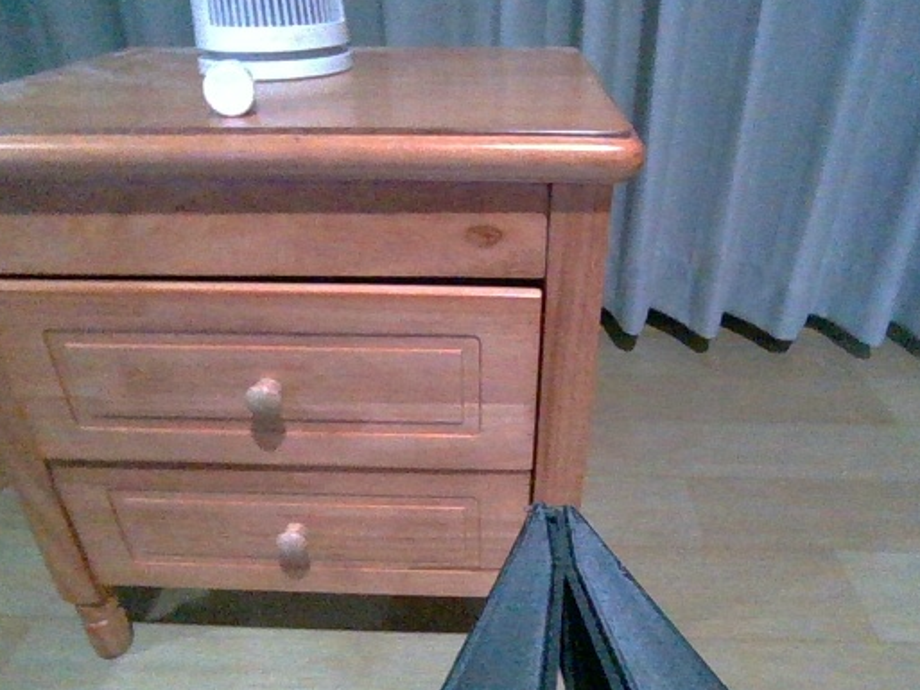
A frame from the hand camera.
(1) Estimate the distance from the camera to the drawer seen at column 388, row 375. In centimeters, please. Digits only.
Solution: 50.3
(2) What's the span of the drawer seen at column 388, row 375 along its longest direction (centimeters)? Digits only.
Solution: 38.6
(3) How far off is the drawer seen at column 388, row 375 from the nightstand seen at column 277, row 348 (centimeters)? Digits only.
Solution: 7.9
